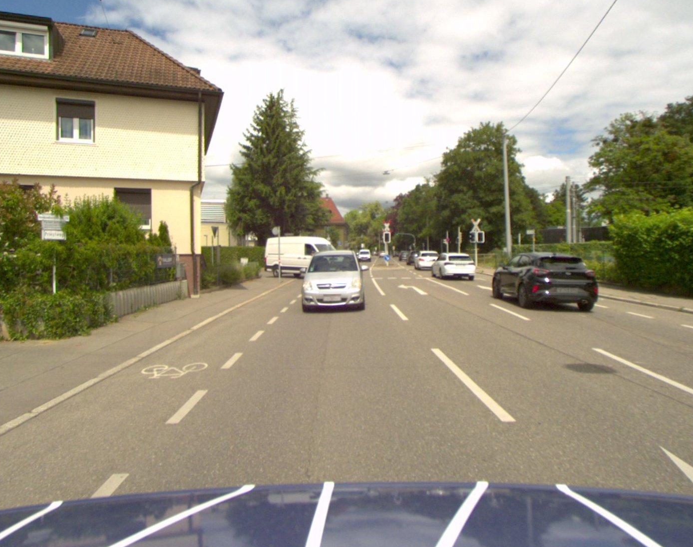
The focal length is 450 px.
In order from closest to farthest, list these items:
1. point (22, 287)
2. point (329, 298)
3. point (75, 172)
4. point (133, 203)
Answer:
point (22, 287) → point (329, 298) → point (75, 172) → point (133, 203)

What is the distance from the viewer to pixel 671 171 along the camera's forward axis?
53.6 metres

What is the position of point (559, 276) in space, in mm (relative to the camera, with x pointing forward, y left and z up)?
(11084, -5049, -53)

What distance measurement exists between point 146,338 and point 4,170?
9093mm

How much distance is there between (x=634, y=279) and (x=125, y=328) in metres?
17.0

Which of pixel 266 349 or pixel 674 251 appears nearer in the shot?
pixel 266 349

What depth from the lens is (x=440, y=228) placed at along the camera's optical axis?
6230 centimetres

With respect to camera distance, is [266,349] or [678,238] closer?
[266,349]

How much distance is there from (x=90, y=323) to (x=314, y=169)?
39937mm

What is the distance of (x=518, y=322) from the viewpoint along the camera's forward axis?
10.6m

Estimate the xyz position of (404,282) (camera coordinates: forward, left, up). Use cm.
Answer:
(2187, -268, -41)

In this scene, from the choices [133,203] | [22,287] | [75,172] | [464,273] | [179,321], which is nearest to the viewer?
[22,287]

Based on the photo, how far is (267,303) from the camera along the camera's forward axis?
15.3 m

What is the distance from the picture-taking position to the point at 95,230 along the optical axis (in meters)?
9.99

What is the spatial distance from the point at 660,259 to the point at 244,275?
16756 mm

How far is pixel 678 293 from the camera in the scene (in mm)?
15303

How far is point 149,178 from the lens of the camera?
14.9m

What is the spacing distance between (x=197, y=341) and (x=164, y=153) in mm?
8762

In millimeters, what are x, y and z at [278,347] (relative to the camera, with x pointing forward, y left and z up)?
(8124, 1237, -1315)

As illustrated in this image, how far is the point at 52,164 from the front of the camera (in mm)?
13904

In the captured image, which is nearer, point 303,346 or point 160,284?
point 303,346

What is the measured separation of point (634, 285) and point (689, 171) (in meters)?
46.1

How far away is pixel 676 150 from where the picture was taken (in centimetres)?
4789
